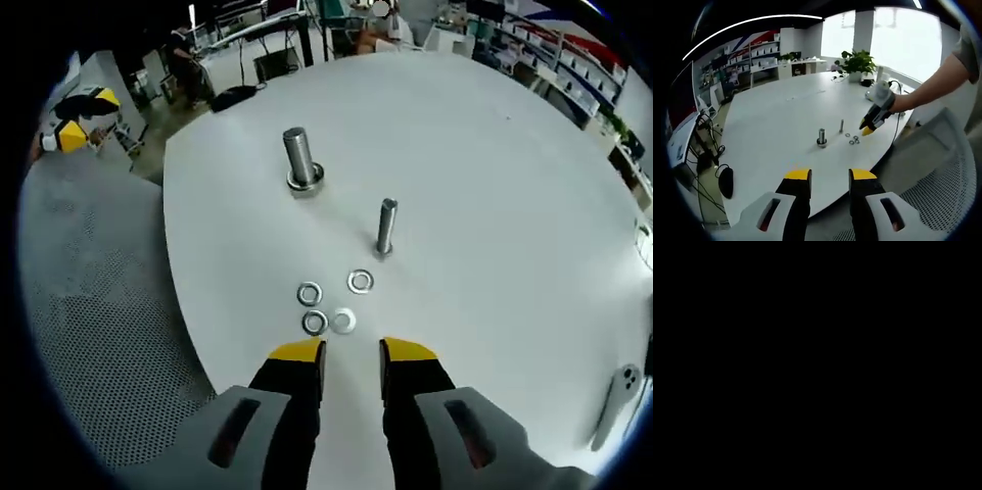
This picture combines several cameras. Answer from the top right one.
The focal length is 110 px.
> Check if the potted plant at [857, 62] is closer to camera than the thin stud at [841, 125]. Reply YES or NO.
NO.
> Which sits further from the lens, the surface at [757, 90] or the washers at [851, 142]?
surface at [757, 90]
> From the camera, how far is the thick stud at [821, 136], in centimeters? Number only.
34.5
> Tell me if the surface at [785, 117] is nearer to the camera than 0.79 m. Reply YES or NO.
YES.
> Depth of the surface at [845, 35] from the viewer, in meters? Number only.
2.715
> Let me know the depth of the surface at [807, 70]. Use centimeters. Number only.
357.3
